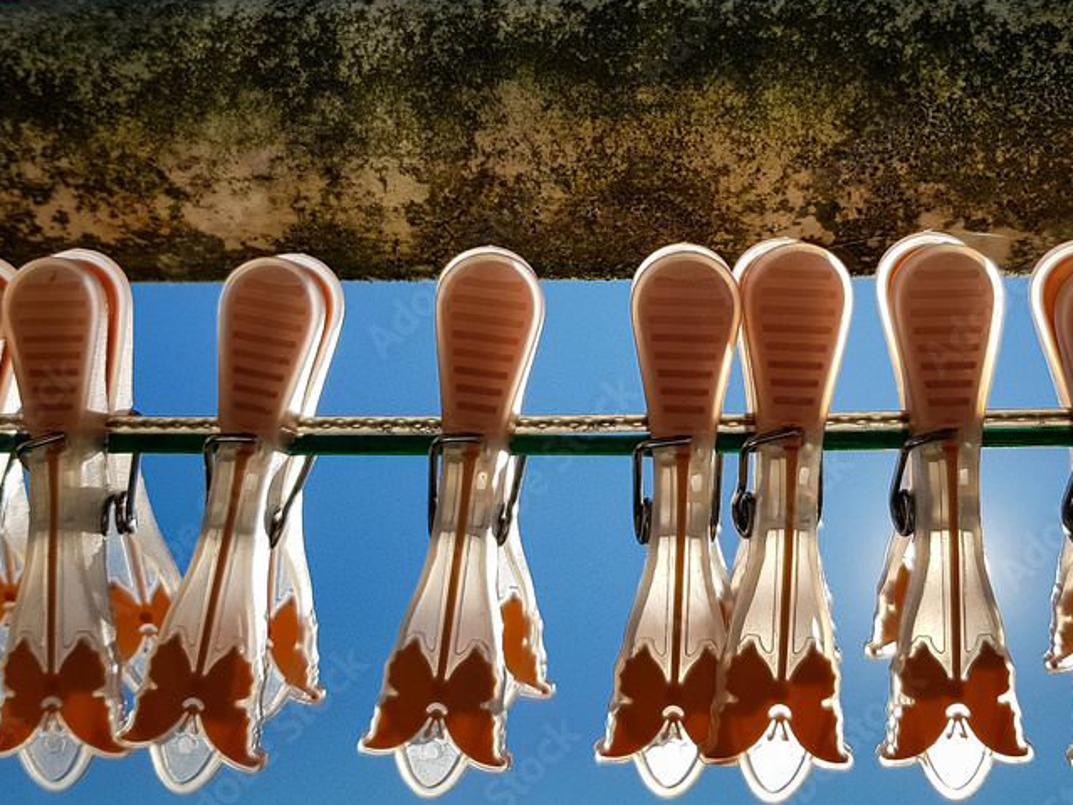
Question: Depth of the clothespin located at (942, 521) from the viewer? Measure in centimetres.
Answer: I'd estimate 17.0 centimetres.

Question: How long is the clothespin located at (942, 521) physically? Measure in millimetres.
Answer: It's 78 millimetres long.

